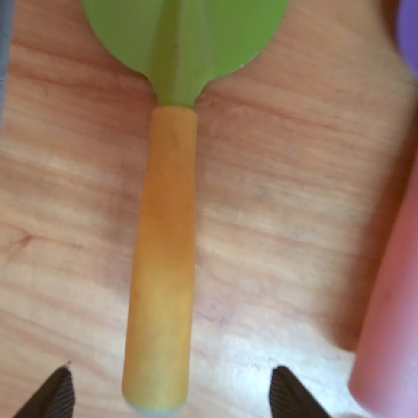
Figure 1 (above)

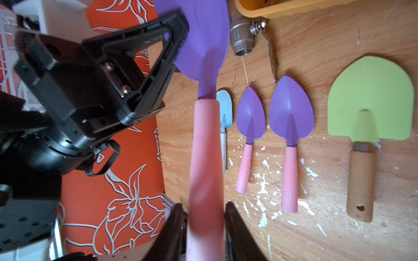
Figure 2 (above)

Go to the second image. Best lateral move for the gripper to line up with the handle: right.
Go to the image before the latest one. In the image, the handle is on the right.
